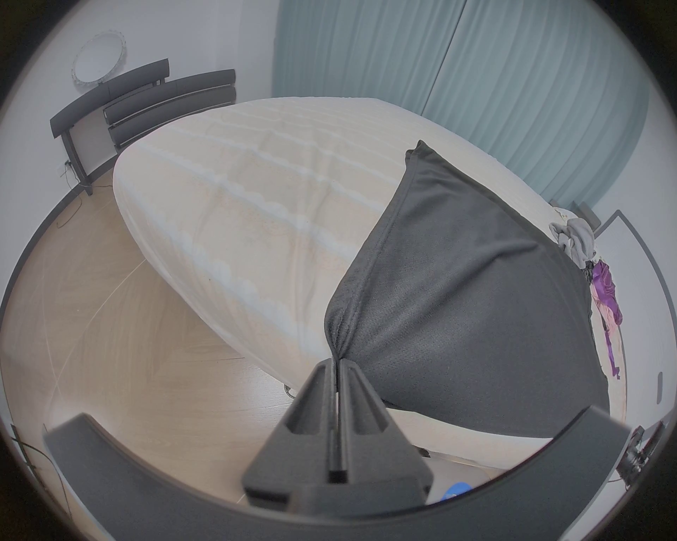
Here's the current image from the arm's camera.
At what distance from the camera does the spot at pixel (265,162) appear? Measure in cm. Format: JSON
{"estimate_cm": 20.4}
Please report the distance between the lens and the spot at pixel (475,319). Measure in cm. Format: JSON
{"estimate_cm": 13.1}
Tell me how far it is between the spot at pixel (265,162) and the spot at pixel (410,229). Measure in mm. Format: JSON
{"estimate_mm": 193}
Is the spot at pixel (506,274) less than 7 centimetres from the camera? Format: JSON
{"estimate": false}
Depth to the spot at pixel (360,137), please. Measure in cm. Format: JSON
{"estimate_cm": 32.0}
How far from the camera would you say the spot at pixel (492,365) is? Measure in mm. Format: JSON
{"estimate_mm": 114}
